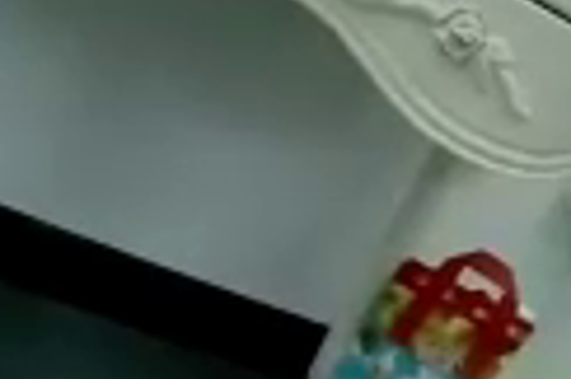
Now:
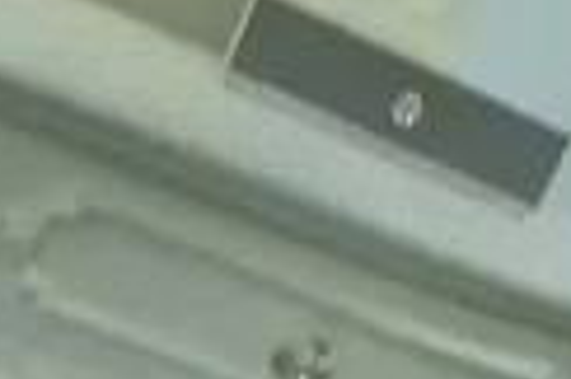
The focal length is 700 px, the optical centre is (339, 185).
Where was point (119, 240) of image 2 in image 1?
out of view
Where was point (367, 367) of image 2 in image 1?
out of view
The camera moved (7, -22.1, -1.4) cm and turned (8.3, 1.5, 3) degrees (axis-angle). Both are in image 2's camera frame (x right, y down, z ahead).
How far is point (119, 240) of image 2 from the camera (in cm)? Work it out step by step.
In image 1: out of view, so can't triangulate
Depth by eye ≈ 34.5 cm
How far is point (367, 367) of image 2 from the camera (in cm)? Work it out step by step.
In image 1: out of view, so can't triangulate
Depth by eye ≈ 36.7 cm
